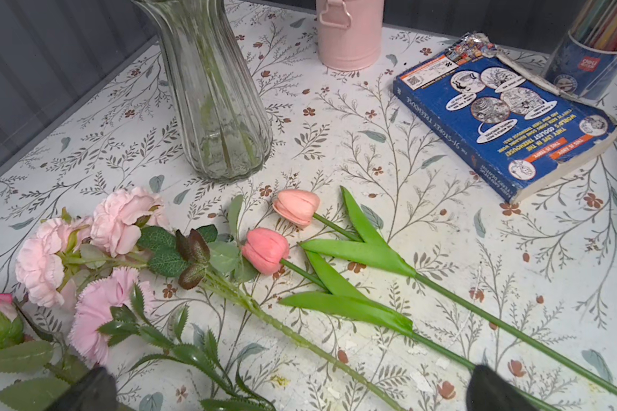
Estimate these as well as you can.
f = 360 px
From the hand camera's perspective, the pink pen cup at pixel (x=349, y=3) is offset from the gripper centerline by 6.8 centimeters up.
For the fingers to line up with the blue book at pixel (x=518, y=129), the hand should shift 24.3 centimeters to the right.
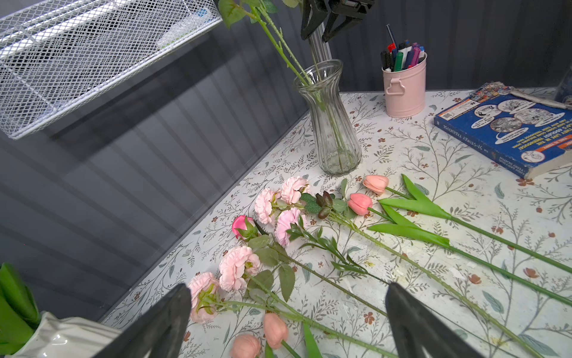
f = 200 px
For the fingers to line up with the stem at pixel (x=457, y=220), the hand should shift 26.5 centimeters to the right.
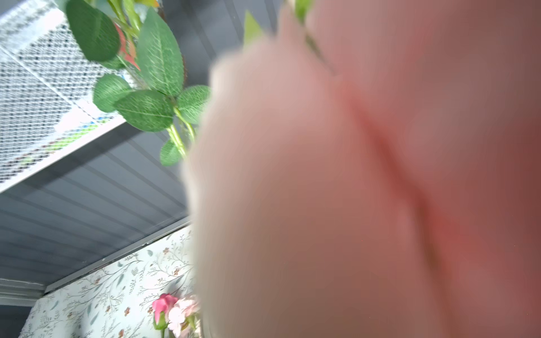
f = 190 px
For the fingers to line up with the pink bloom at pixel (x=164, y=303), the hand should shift 21.2 centimeters to the left.
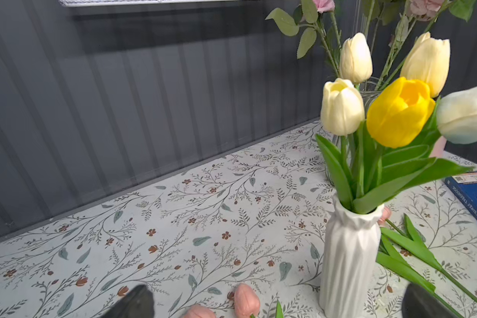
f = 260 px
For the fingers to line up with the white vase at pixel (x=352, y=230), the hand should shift 8.0 centimeters to the right.
